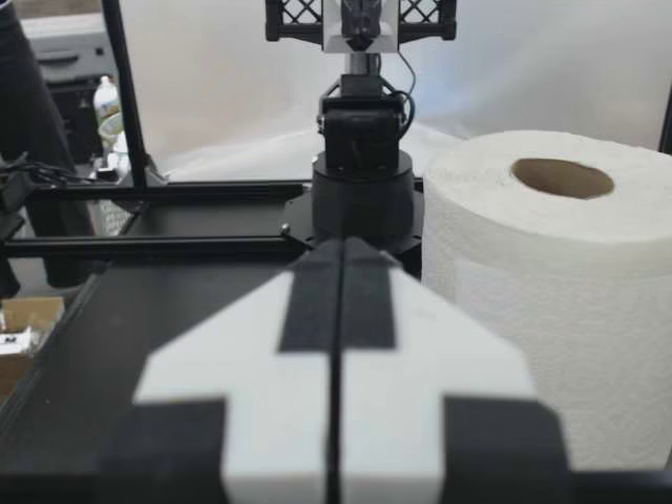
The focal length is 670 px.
Question: What's the distance to the spot at <82, 452> from the camera position? Measure in m. Just the number.
Answer: 0.523

Question: I'd like the distance from the camera to the spot at <16, 436>. Measure in m. Just the number.
Answer: 0.541

Question: What is the Euclidean distance between the spot at <16, 436> and the spot at <82, 452>? Measure in m. Just the number.
Answer: 0.064

